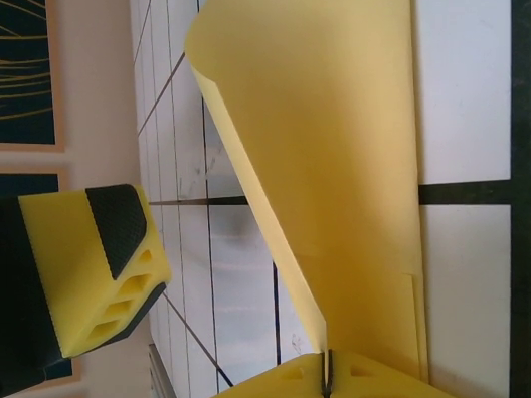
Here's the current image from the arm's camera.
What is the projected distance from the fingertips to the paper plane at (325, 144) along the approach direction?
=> 0.03 m.
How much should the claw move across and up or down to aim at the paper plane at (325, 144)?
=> Left: 0.00 m, up: 0.05 m.
